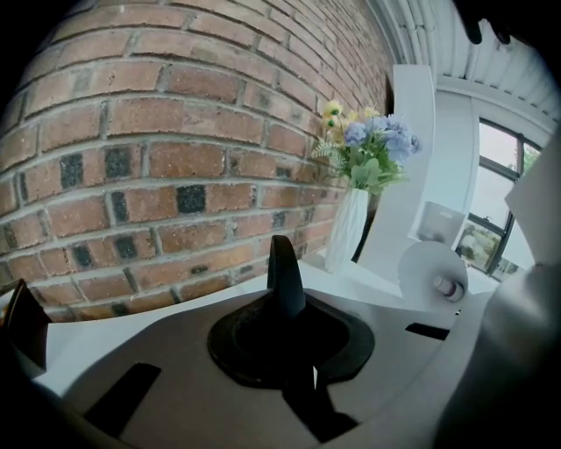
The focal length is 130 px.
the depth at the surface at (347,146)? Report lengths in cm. 21.8 centimetres
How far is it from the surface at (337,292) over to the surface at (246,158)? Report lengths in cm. 31.9 centimetres
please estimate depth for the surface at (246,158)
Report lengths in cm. 20.3 centimetres
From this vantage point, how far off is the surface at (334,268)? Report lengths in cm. 30.5 centimetres
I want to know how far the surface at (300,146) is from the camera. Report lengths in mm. 267 millimetres
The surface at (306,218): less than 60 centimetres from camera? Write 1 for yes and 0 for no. 1
